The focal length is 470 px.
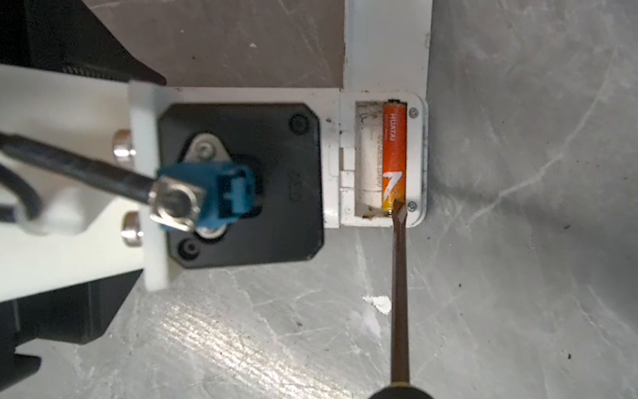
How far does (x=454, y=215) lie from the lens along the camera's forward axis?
203 millimetres

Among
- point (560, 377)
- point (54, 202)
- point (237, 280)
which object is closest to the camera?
point (54, 202)

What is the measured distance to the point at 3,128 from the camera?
0.116m

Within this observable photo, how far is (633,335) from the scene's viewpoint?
0.180 m

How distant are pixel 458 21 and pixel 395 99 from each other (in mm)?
51

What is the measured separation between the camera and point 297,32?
0.226 meters

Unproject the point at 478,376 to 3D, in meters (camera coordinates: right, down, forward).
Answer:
(0.071, 0.074, 0.199)

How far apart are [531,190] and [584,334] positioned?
0.207 ft

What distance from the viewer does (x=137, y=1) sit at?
0.249m

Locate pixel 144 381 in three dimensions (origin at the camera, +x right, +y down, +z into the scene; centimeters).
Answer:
(-8.1, 8.2, 24.4)

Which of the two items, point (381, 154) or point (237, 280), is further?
point (237, 280)

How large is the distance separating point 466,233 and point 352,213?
5.2 cm

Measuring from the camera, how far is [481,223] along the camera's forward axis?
199mm

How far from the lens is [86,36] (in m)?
0.156

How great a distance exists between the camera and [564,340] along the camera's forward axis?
0.618 ft

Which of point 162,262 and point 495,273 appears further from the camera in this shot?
point 495,273

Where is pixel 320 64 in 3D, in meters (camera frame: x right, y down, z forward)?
(0.002, -0.059, 0.222)

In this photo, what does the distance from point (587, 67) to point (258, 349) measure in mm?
192

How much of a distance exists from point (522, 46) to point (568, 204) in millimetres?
69

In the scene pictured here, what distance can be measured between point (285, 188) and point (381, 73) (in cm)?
13.1

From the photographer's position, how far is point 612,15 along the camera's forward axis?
0.185 meters

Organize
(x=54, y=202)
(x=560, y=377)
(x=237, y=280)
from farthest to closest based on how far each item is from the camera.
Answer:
(x=237, y=280)
(x=560, y=377)
(x=54, y=202)

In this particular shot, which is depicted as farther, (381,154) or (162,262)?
(381,154)
